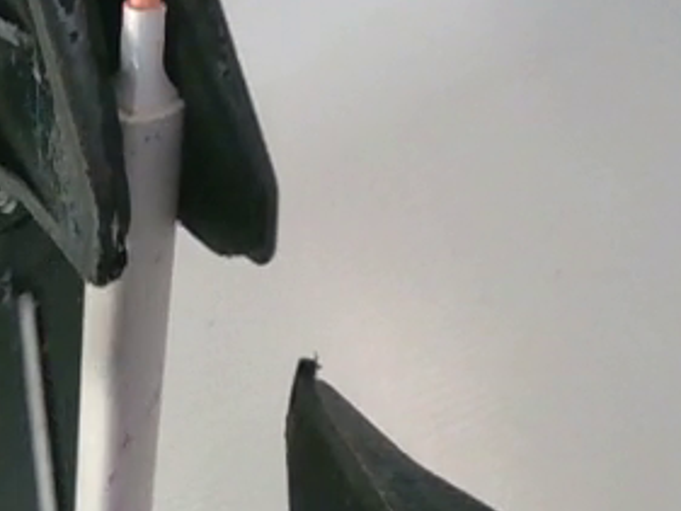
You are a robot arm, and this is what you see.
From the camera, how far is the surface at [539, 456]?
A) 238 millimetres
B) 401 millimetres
B
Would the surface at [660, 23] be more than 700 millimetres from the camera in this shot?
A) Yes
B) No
B
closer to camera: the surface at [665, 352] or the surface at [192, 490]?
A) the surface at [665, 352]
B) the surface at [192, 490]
A
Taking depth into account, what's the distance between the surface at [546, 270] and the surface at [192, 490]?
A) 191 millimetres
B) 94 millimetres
A
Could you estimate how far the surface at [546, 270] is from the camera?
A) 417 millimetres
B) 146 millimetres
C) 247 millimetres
A
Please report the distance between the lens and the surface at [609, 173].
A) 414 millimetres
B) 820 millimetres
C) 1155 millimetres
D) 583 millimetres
A
